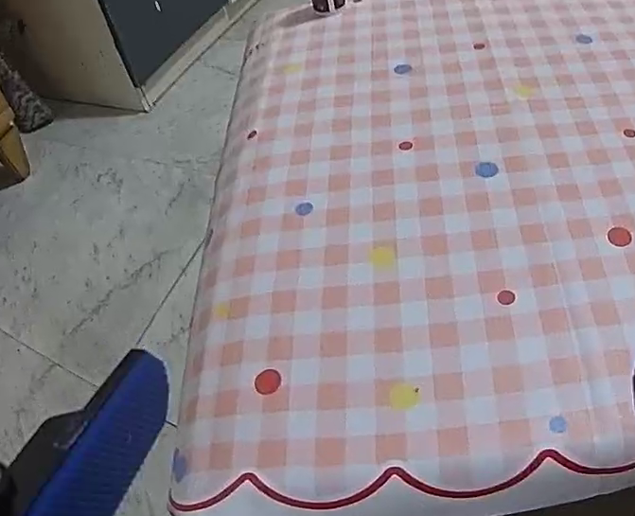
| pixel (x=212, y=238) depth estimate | 15.5in |
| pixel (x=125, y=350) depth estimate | 33.7in |
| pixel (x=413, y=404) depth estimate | 10.8in |
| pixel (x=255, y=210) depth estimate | 15.1in |
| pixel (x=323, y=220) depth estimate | 14.3in |
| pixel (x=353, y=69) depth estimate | 18.1in |
